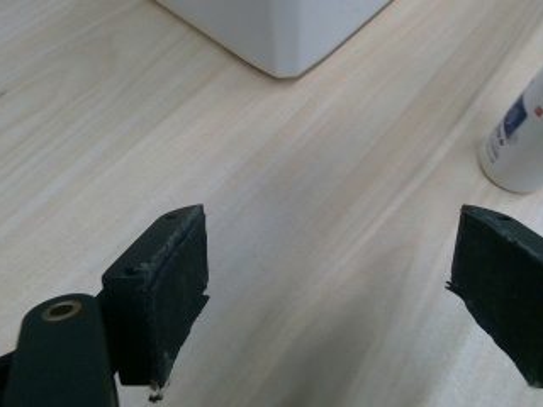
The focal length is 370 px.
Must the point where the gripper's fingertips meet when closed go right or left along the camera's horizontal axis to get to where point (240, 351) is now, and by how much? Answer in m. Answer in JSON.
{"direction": "left", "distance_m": 0.029}

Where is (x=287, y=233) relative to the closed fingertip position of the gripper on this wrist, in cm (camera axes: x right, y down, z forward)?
(-1.1, 0.4, 3.6)

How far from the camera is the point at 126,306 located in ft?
0.225

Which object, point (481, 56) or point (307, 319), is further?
point (481, 56)

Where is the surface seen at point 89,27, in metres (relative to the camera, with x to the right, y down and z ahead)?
(-0.097, -0.094, 0.203)

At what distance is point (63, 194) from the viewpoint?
16.2 centimetres

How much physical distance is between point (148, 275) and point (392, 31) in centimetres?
18.1

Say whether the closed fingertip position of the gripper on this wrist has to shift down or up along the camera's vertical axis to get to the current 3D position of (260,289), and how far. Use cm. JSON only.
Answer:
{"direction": "down", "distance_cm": 2.5}

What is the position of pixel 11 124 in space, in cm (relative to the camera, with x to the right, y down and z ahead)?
(-12.0, -3.7, 17.9)

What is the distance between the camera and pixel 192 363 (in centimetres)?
13.1

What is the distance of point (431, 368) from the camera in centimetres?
12.4

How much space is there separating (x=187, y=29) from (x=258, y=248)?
0.127 meters

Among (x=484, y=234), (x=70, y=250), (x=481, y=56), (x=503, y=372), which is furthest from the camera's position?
(x=481, y=56)

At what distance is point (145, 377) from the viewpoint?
2.83 inches

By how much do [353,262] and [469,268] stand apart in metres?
0.057

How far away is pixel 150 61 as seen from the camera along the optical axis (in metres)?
0.190

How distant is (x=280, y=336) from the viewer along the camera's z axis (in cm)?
13.2

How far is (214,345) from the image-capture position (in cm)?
13.3

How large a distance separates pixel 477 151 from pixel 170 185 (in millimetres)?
136

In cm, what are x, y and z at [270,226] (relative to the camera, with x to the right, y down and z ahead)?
(0.0, 0.9, 15.0)

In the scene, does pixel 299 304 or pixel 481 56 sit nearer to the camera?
pixel 299 304

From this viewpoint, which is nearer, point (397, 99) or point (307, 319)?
point (307, 319)

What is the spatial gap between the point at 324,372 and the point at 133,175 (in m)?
0.112

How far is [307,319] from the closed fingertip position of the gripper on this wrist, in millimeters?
41

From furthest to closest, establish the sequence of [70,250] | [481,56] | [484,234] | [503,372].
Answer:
[481,56] > [70,250] > [503,372] > [484,234]

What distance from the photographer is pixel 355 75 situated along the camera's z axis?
17.8 centimetres

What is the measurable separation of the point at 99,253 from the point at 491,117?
0.181m
